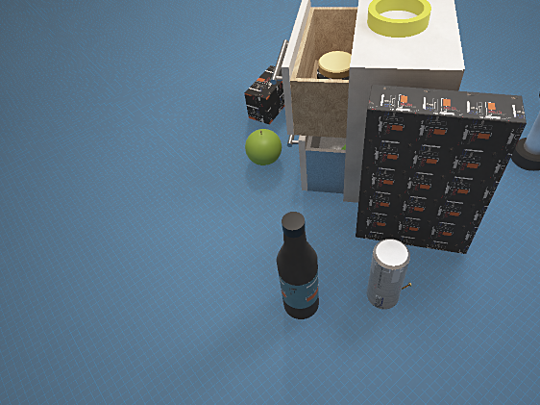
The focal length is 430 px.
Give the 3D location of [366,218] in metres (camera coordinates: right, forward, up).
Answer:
(0.170, 0.744, -0.029)

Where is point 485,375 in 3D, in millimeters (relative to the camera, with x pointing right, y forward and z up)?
(317, 618, -254)

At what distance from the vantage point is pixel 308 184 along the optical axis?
33.62 inches

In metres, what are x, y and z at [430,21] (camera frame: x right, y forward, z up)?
(0.259, 0.677, 0.290)

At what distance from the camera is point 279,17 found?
135.6 cm

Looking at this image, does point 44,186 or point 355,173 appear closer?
point 355,173

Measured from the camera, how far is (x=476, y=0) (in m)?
1.308

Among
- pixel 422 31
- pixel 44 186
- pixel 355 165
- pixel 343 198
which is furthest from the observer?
pixel 44 186

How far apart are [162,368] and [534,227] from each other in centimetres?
69.5

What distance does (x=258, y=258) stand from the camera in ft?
2.585

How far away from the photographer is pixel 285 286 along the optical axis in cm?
63.1

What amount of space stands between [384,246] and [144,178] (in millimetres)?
569

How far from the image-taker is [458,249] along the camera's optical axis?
2.438ft

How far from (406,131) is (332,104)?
0.156 m

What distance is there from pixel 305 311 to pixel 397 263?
0.566 feet

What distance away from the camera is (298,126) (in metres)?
0.743

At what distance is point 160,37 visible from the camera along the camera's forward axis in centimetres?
134.5

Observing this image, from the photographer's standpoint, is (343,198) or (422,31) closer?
(422,31)

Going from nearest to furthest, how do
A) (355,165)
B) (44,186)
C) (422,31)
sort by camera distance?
(422,31), (355,165), (44,186)

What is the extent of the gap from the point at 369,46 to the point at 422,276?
1.285 ft

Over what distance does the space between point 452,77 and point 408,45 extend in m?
0.087

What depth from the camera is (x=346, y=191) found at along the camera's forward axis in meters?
0.829
